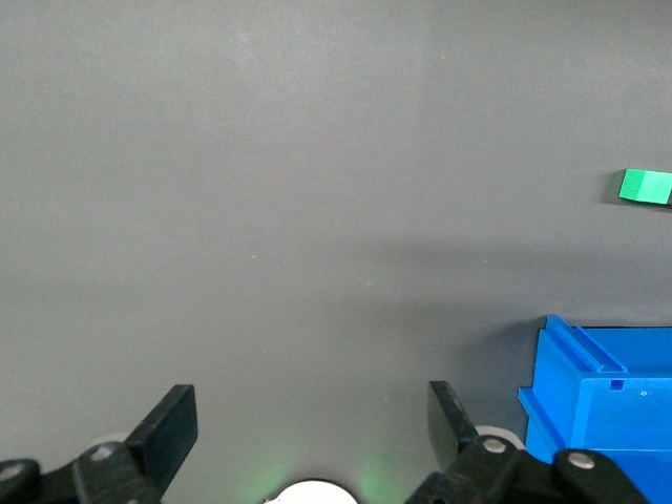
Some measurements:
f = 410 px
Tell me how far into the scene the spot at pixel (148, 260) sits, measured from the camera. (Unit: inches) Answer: 22.1 inches
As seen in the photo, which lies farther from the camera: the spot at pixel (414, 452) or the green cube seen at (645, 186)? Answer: the spot at pixel (414, 452)
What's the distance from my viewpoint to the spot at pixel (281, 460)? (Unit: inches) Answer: 25.6 inches
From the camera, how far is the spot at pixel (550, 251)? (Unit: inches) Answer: 20.8 inches
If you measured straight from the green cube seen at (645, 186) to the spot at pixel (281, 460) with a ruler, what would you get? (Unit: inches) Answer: 24.8 inches
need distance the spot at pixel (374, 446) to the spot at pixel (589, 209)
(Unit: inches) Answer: 18.0 inches
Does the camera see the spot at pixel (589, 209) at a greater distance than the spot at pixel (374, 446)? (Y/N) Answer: N
